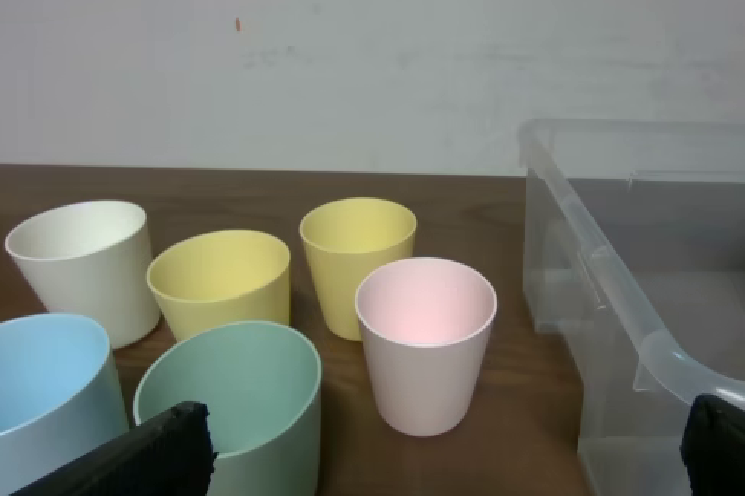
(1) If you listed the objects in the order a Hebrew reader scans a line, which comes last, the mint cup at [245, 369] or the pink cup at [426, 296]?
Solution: the mint cup
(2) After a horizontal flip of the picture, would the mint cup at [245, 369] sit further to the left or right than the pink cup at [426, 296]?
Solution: right
